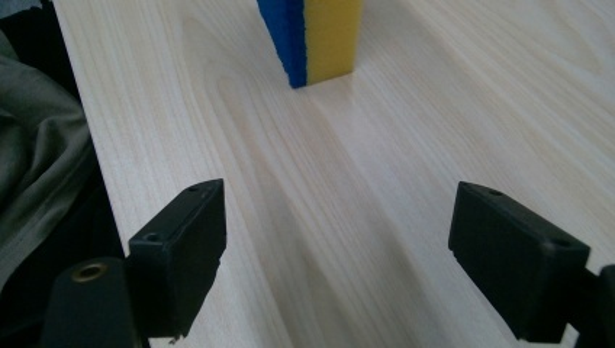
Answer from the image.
less depth (pixel column 524, row 65 vs pixel column 475, row 193): pixel column 475, row 193
pixel column 374, row 122 depth (from camera): 0.152 metres
camera distance pixel column 469, row 118 minus pixel column 241, row 305: 0.025 metres
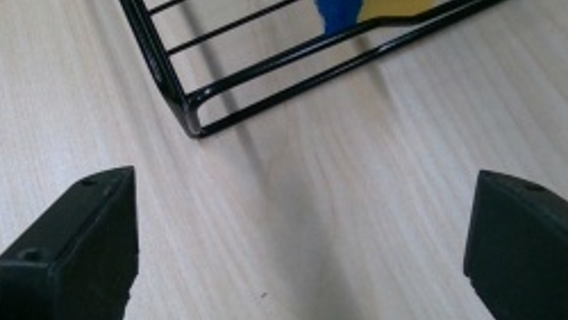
less depth (pixel column 235, row 278 vs pixel column 244, row 48): pixel column 235, row 278
pixel column 135, row 116 depth (from camera): 0.193 metres
